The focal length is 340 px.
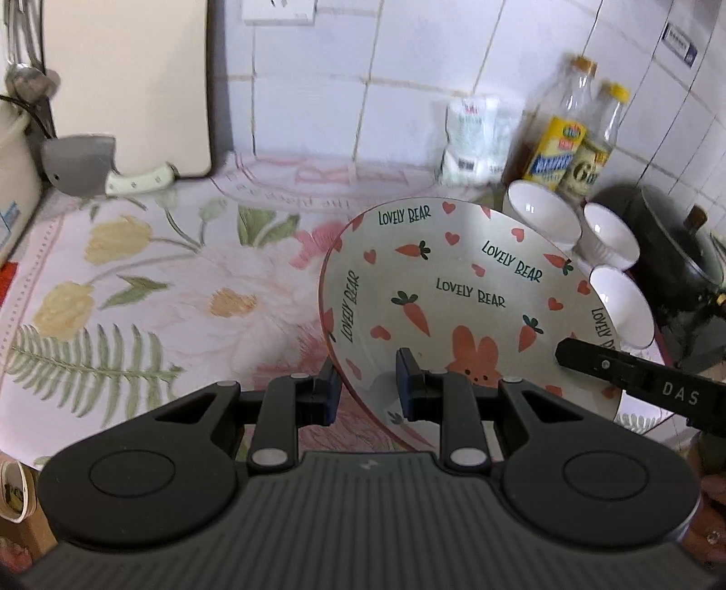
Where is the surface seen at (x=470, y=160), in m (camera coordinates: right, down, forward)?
(0.150, -0.174, 0.453)

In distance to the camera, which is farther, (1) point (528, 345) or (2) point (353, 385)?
(1) point (528, 345)

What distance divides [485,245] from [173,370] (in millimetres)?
283

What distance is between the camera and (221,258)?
346 mm

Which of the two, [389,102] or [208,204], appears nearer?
[208,204]

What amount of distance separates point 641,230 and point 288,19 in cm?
63.2

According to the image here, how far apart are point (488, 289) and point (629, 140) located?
0.573m

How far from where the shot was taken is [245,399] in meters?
0.089

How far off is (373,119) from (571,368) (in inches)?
16.26

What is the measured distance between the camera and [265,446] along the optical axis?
0.064 m

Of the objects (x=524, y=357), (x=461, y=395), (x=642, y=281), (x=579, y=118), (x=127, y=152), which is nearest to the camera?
(x=461, y=395)

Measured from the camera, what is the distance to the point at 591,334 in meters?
0.187

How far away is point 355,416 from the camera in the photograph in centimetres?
27.1

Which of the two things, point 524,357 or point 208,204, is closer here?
point 524,357

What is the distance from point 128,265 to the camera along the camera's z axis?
31.8cm

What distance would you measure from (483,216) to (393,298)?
10.1 centimetres

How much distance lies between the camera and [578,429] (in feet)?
0.201

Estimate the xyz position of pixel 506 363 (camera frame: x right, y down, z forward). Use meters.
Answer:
(0.082, 0.049, 0.184)

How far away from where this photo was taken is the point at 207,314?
304 millimetres

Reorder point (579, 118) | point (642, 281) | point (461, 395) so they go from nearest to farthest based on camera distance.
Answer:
point (461, 395)
point (579, 118)
point (642, 281)

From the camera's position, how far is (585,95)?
37.0 centimetres

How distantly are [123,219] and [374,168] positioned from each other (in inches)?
14.54

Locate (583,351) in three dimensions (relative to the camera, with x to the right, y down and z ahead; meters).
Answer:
(0.124, 0.041, 0.163)
